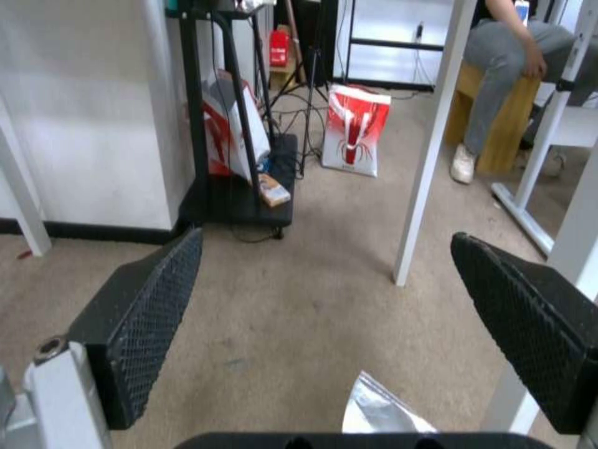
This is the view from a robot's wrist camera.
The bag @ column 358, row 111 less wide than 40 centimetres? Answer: Yes.
